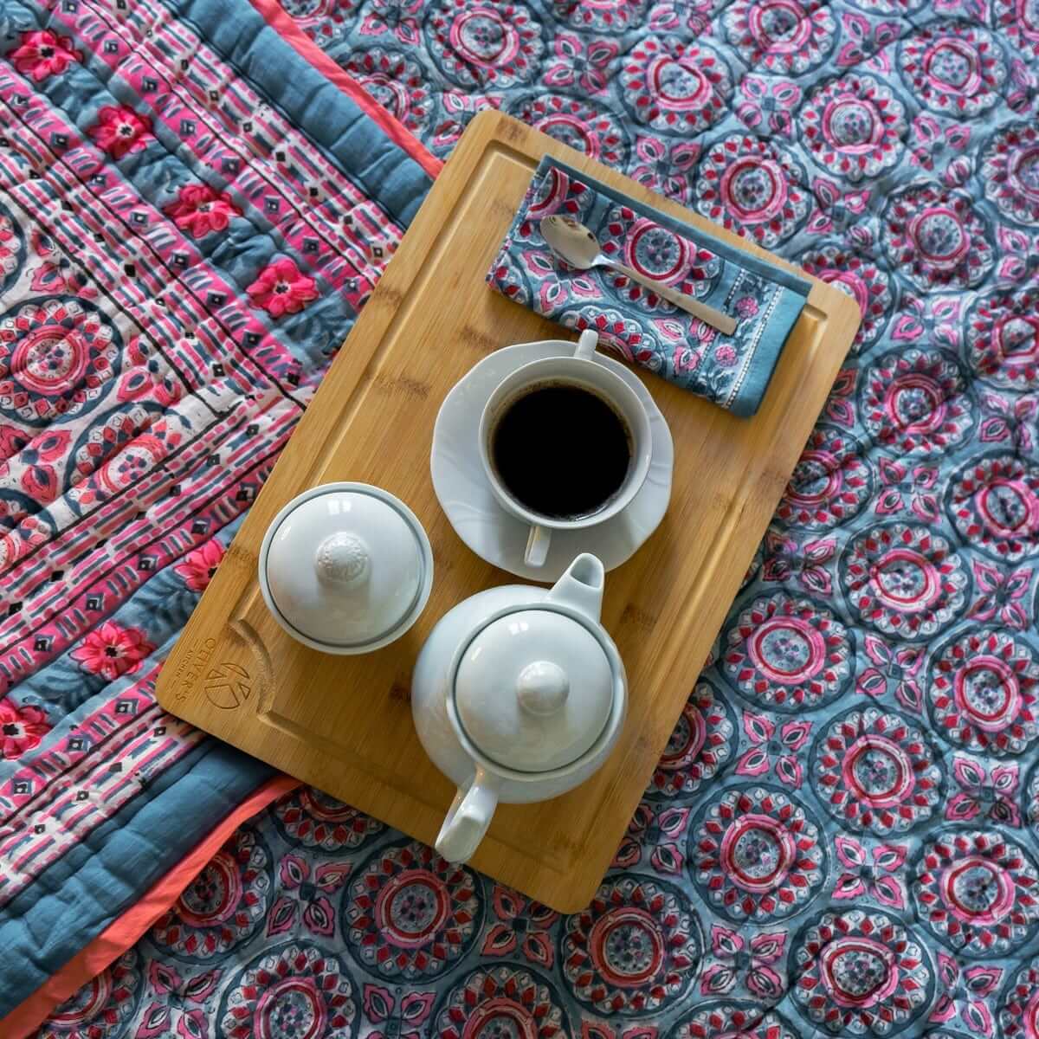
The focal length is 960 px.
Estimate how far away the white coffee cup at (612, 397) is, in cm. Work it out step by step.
Endpoints: (495, 495), (640, 397)
True span ≈ 13.1 cm
Span in pixels = √((640 − 495)² + (495 − 397)²) = 175 px
Distance from the camera = focal length × true span / span in pixels = 960 × 13.1 / 175 = 71.9 cm
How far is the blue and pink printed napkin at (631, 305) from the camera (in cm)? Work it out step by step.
Endpoints: (511, 222), (781, 352)
True span ≈ 25.0 cm
Span in pixels = √((781 − 511)² + (352 − 222)²) = 300 px
Distance from the camera = focal length × true span / span in pixels = 960 × 25.0 / 300 = 80.0 cm
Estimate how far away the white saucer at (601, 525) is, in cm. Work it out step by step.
Endpoints: (550, 340), (550, 582)
True span ≈ 18.8 cm
Span in pixels = 582 − 340 = 242 px
Distance from the camera = focal length × true span / span in pixels = 960 × 18.8 / 242 = 74.6 cm
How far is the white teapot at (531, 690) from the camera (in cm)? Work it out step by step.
Endpoints: (469, 596), (468, 862)
True span ≈ 17.2 cm
Span in pixels = √((469 − 468)² + (862 − 596)²) = 266 px
Distance from the camera = focal length × true span / span in pixels = 960 × 17.2 / 266 = 62.1 cm
